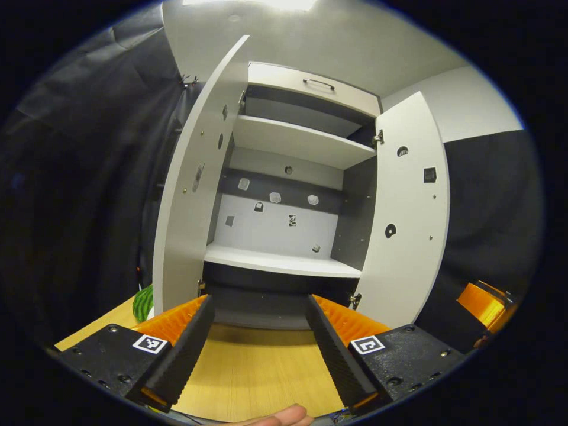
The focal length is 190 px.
Prompt: If you stretched a string from pixel (249, 209) straight to pixel (238, 238), how long would it be (cm)? Leave out the unit.
Response: 3.8

Prompt: If you stretched a string from pixel (279, 171) straight to pixel (264, 199), how long would it be (cm)? Leave out the unit.
Response: 3.9

Prompt: If you stretched a string from pixel (239, 152) straight to pixel (265, 182), how long would it be (cm)? Leave out the unit.
Response: 4.8

Prompt: camera to pixel (238, 238) distance pls
Measure in cm. Leave out the unit.
Response: 19.5

Prompt: How far is pixel (272, 205) from me, looking through this camera (cm)? Leave out the unit.
Response: 20.5

